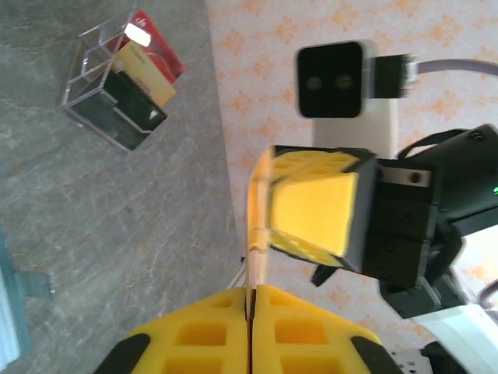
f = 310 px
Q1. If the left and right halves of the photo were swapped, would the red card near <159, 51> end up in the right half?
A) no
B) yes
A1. B

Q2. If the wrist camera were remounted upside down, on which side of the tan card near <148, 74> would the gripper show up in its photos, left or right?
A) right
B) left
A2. B

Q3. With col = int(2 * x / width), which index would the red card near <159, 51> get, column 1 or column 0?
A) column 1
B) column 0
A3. B

